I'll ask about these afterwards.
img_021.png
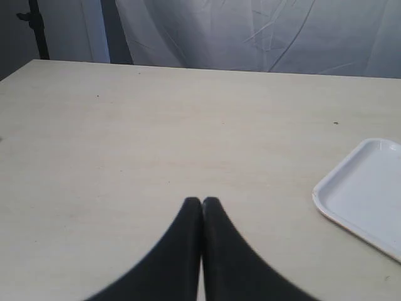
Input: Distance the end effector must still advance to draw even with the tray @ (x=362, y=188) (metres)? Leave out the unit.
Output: 0.224
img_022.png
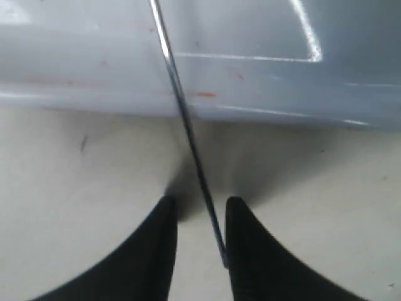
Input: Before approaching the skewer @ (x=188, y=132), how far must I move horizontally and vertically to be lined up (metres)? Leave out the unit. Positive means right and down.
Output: -0.005, -0.035
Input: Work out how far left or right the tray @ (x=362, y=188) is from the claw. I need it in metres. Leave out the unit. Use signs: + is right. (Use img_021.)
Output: 0.193
